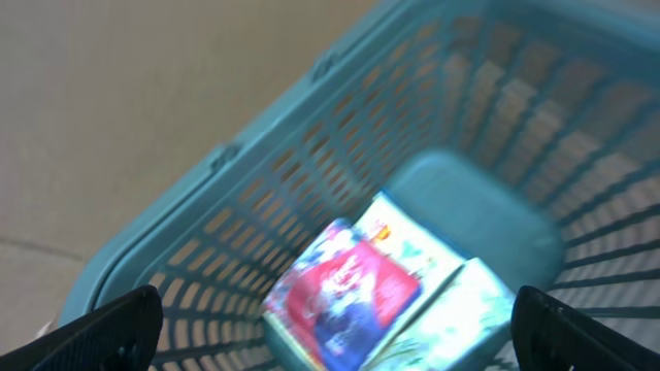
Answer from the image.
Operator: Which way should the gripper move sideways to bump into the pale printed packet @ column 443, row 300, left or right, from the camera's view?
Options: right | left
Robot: right
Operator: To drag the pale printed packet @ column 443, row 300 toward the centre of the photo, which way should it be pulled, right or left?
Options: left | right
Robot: left
